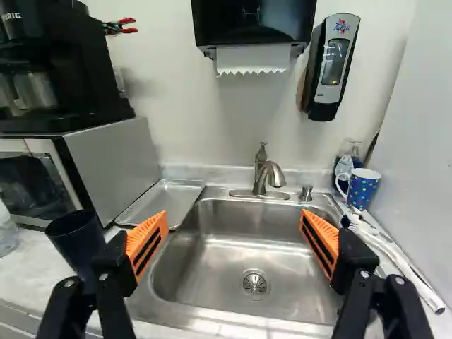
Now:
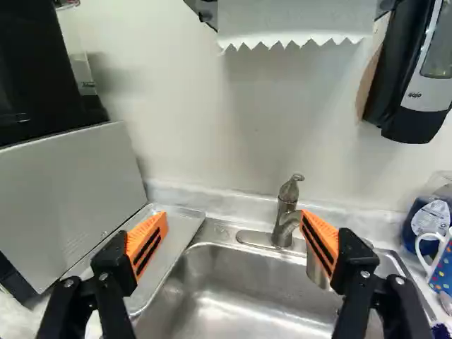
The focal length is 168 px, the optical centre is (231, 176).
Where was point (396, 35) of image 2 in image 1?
[309, 63]
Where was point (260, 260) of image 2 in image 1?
[247, 204]
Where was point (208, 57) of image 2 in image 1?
[204, 72]
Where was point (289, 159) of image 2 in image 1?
[260, 139]
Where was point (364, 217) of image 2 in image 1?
[309, 173]
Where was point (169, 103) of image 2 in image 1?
[176, 103]
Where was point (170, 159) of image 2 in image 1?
[176, 145]
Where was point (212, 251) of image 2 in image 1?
[213, 203]
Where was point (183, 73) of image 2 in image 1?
[187, 82]
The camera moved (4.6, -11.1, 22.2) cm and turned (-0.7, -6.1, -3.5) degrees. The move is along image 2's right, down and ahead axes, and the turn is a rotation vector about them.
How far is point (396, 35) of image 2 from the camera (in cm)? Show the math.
Same point in image 1: (309, 63)
Lens distortion: too large to triangulate
Depth by eye ≈ 26.4 cm
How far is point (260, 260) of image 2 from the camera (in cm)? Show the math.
Same point in image 1: (247, 204)
Lens distortion: small
With the camera's turn undone = (247, 204) rotated by (0.7, 6.1, 3.5) degrees = (264, 204)
Disparity in y = 204 − 260 = -56 px
Pixels from centre = 204 − 176 = 28 px
Depth = (focal length × move down − pixels from centre × move ahead) / disparity = (168 × (-11.1) − 28 × 22.2) / (-56) = (-1864.8 − 621.6) / (-56) = -2486.4 / (-56) = 44.4 cm
